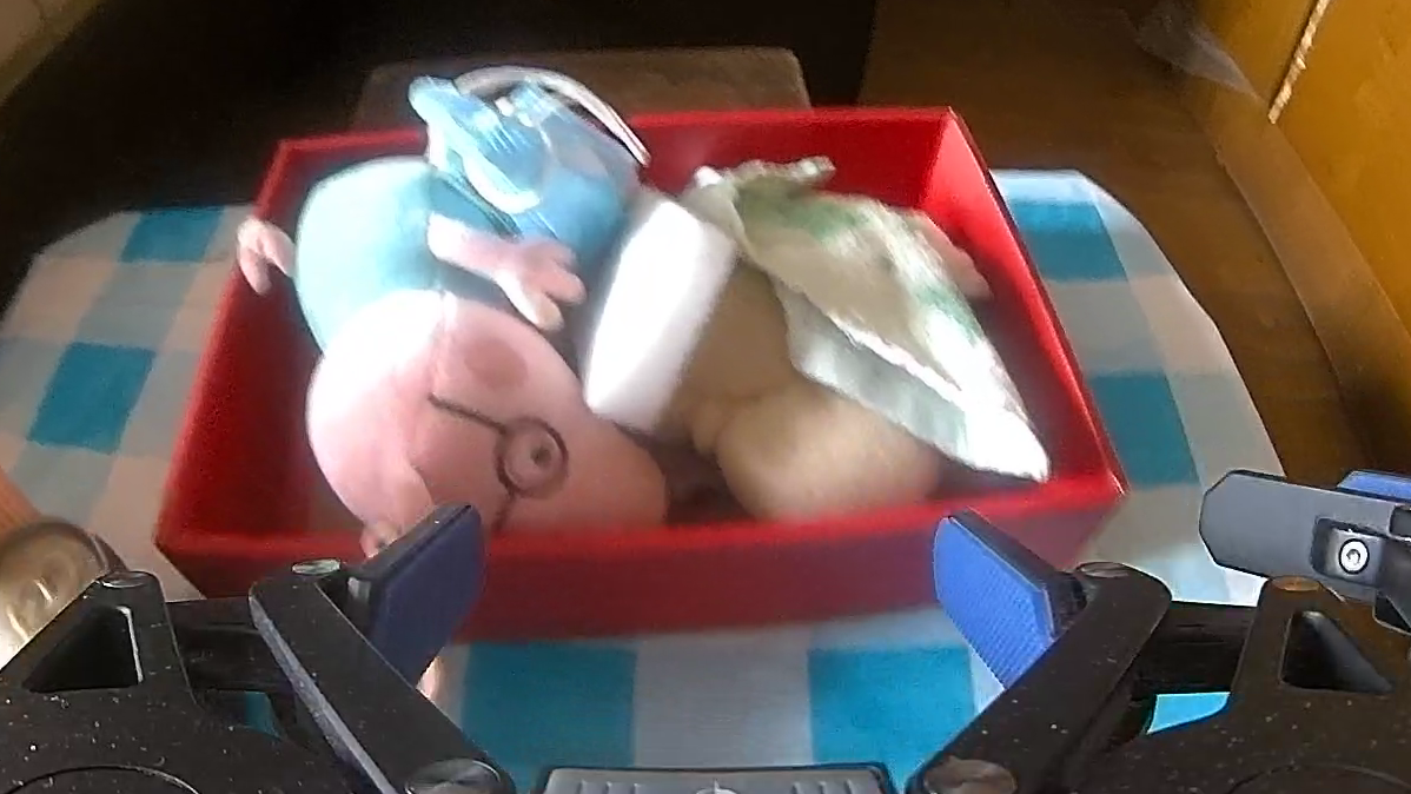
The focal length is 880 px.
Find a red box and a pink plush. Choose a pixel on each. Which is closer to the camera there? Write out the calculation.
Red box: pixel (249, 505), depth ≈ 25.4 cm
Pink plush: pixel (438, 399), depth ≈ 21.7 cm
Comparison: 21.7 < 25.4
Answer: pink plush
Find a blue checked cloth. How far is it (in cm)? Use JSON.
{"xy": [85, 372], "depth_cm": 31.8}
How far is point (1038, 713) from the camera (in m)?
0.069
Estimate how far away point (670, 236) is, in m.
0.228
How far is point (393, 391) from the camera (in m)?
0.217
